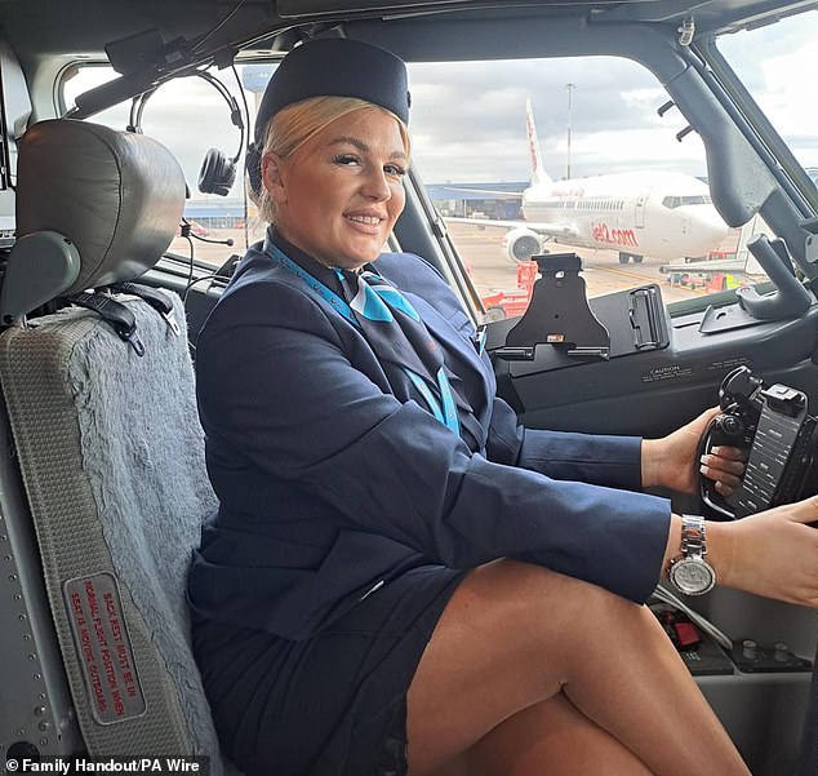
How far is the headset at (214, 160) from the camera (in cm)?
203.1
